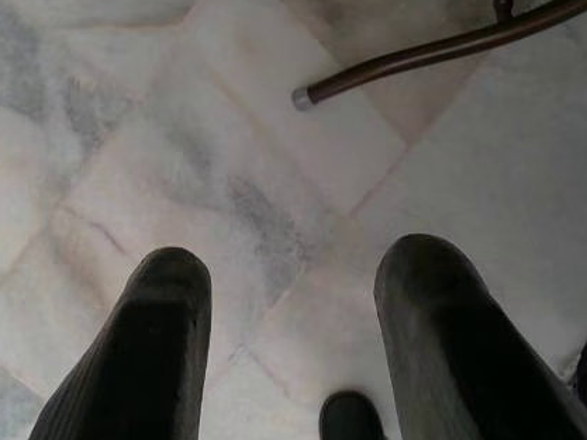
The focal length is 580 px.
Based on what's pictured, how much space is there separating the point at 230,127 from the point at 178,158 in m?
0.07

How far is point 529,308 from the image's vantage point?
65.4cm

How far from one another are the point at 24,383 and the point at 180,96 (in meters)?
0.39

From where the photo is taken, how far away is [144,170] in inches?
26.73

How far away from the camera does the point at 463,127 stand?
0.68m

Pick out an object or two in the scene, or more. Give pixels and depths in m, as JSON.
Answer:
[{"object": "tiled floor", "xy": [83, 115], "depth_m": 0.688}]

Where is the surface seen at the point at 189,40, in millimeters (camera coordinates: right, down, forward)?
(-127, -218, 696)

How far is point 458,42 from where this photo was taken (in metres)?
0.56

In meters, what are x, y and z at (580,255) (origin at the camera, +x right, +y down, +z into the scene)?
(0.321, 0.040, 0.659)

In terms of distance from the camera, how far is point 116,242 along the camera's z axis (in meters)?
0.67

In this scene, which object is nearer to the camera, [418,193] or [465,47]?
[465,47]

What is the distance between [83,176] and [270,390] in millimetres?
338

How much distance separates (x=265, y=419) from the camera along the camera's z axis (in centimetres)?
64.3

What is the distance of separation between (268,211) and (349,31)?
23.6 centimetres

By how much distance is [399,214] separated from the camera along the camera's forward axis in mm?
666

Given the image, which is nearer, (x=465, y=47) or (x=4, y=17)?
(x=465, y=47)

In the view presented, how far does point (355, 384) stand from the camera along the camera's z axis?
645mm
